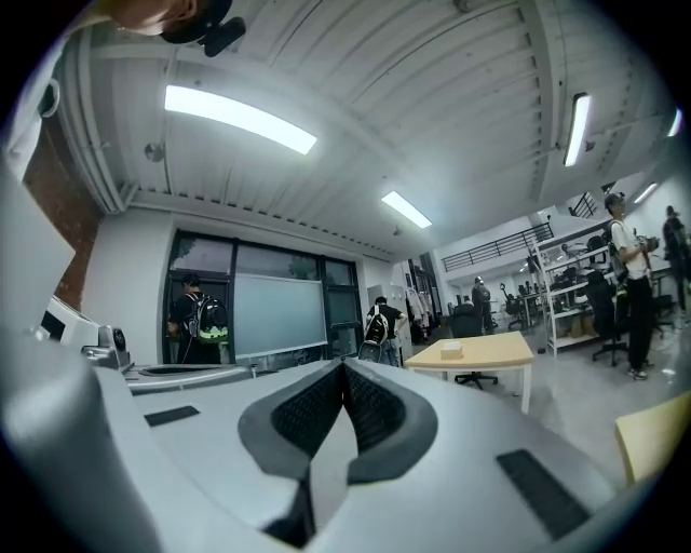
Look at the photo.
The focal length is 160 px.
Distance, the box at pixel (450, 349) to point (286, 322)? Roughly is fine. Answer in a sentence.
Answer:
Measured point to point, the box at pixel (450, 349) and point (286, 322) are 2.3 metres apart.
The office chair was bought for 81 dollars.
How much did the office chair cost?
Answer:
The office chair cost 81 dollars.
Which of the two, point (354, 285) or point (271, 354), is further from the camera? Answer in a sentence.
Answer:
Measured from the camera, the farther of point (354, 285) and point (271, 354) is point (354, 285).
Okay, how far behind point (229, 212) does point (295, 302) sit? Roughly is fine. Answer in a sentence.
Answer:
With point (229, 212) set to zero depth, point (295, 302) sits at 0.8 metres.
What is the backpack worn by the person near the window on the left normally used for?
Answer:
It is normally used for carrying belongings on your back.
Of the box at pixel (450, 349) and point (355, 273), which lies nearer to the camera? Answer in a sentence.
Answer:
Checking the box at pixel (450, 349) against point (355, 273), the one with less depth is the box at pixel (450, 349).
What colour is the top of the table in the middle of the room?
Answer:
Light yellowish wood
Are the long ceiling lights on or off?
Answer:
The ceiling lights are on.
